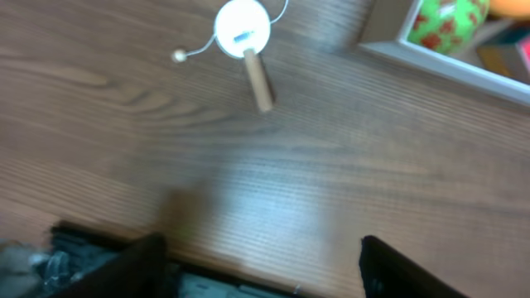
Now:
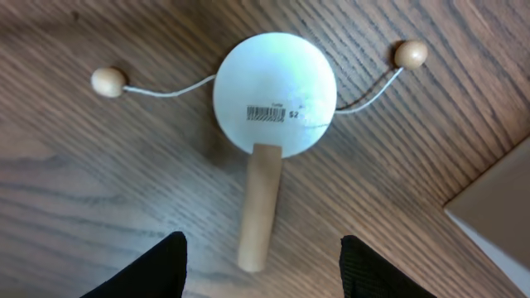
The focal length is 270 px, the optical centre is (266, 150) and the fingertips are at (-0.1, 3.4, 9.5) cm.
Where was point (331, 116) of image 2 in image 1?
[269, 25]
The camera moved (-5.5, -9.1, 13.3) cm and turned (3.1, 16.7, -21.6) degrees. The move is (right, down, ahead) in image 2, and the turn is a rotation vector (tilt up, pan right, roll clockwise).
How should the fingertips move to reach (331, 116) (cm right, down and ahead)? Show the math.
Match in image 1: (269, 25)
Lens distortion: small
With the camera's turn undone = (269, 25) rotated by (-3.1, -16.7, 21.6) degrees = (235, 36)
Disparity in x = 235 - 331 = -96 px
Pixels from centre = 235 - 266 = -31 px
Depth = (focal length * move right - pixels from centre * move ahead) / disparity = (270 * (-5.5) - (-31) * 13.3) / (-96) = (-1485 - (-412.3)) / (-96) = -1072.7 / (-96) = 11.2 cm
Right of the camera = (x - centre x) * depth / focal length = (331 - 266) * 11.2 / 270 = 2.7 cm
Down from the camera = (y - centre y) * depth / focal length = (116 - 150) * 11.2 / 270 = -1.4 cm
Offset = (right, down, depth) - fingertips = (2.7, -1.4, 11.2) - (-0.1, 3.4, 9.5) = (2.8, -4.8, 1.7) cm
Is that point where the fingertips would close? no
